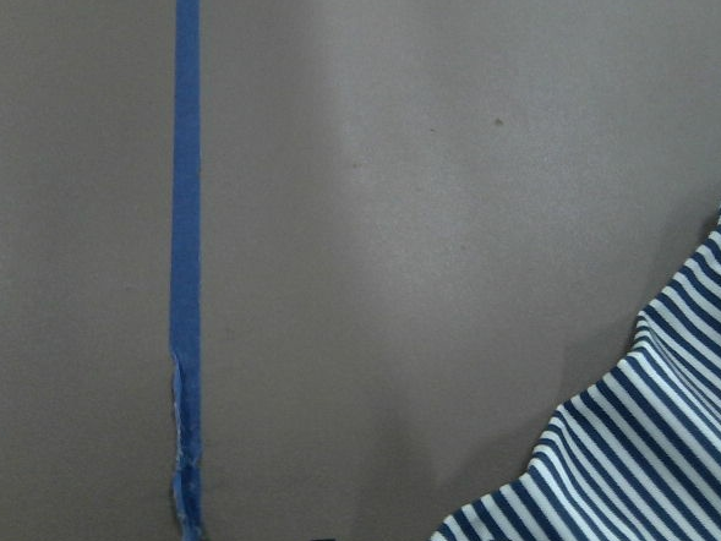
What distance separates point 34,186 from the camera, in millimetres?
I'd say 209 mm.
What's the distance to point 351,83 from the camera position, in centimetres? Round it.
Depth: 23 cm.
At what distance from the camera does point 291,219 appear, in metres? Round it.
That's 0.21 m.
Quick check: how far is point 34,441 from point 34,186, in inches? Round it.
About 4 in, straight-line.
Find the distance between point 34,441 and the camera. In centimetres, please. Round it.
Estimated at 18 cm.
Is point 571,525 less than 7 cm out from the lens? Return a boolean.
false
